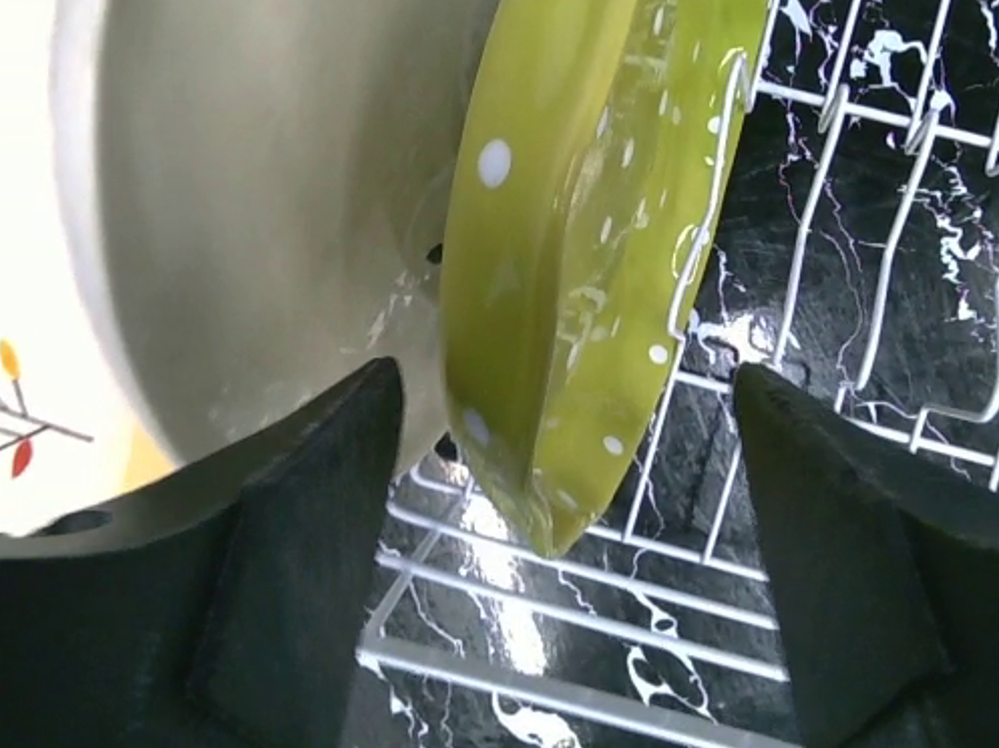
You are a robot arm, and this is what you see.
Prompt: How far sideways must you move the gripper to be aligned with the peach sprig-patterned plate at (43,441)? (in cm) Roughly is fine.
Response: 17 cm left.

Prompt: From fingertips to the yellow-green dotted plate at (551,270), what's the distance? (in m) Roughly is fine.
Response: 0.04 m.

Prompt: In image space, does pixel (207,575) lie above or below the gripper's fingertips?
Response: Below.

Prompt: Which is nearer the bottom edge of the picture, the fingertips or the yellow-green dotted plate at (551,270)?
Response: The fingertips.

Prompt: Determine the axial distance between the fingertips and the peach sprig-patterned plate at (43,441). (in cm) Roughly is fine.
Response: 4 cm.

